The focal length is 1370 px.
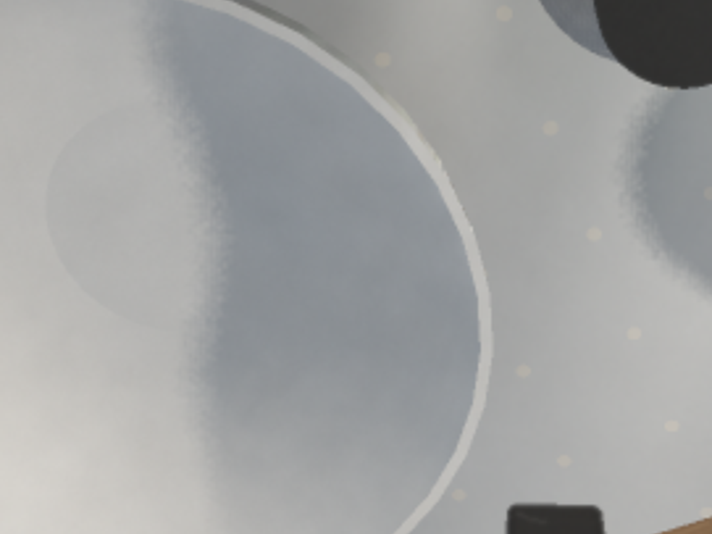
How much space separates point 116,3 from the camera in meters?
0.34

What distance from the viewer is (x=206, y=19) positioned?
0.35 meters

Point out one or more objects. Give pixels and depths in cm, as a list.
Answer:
- bowl (114,295): 41.0 cm

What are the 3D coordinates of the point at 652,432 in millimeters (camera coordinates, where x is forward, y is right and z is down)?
(420, 92, 52)

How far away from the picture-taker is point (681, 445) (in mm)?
421

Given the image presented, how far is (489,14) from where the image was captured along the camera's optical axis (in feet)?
1.19

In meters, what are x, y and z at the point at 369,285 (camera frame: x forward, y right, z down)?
(0.389, 0.004, 0.005)

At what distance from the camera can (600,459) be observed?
426 mm

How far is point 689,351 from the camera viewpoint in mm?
405

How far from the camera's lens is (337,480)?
39.0 centimetres

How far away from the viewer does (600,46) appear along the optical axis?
256mm
